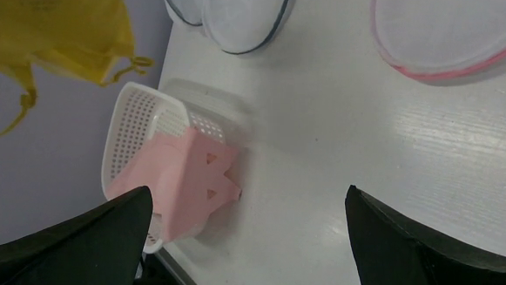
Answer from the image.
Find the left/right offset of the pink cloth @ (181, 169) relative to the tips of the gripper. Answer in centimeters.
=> left: 10.1
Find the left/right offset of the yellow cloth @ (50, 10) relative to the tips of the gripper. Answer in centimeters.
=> left: 16.0
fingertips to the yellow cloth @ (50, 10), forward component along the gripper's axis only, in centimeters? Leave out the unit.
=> 17.1
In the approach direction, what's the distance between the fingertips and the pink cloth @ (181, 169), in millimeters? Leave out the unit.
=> 196
